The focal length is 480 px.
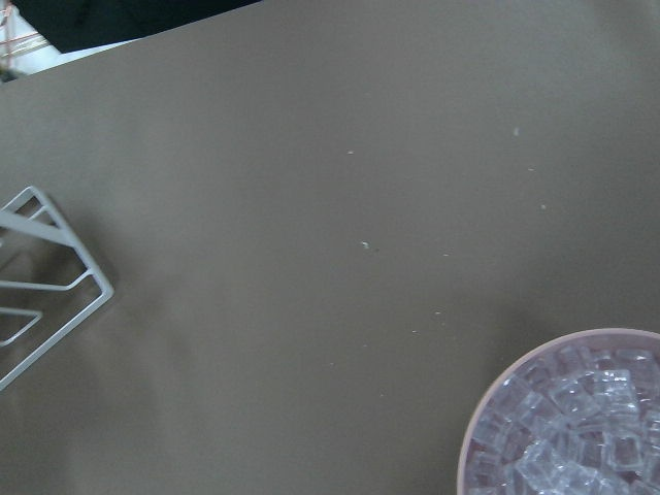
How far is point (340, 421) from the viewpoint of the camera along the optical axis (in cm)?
39.7

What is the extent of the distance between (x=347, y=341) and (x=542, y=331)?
6.37 inches

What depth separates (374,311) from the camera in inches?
16.12

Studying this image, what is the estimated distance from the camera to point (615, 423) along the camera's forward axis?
32.3 centimetres

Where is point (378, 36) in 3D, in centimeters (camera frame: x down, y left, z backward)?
(-20.2, -4.6, -45.2)

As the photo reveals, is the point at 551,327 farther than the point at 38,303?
No

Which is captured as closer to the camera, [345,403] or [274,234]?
[345,403]

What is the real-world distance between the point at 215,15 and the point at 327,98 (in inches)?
5.70

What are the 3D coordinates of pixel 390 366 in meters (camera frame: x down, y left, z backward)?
(0.097, -0.050, -0.401)

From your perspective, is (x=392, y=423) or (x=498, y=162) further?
(x=498, y=162)

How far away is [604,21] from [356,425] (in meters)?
0.423

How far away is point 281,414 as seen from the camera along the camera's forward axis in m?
0.402

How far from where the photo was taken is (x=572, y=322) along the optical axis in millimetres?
394

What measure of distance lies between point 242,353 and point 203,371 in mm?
37

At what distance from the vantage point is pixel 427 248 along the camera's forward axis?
41.5 cm

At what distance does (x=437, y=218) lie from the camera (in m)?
0.418

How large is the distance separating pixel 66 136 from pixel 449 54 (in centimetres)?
37.2

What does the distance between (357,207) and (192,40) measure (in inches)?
9.23

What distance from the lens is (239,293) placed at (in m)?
0.422

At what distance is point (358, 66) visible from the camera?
1.473 feet

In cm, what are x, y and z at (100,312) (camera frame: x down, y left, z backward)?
(5.6, 20.6, -43.0)
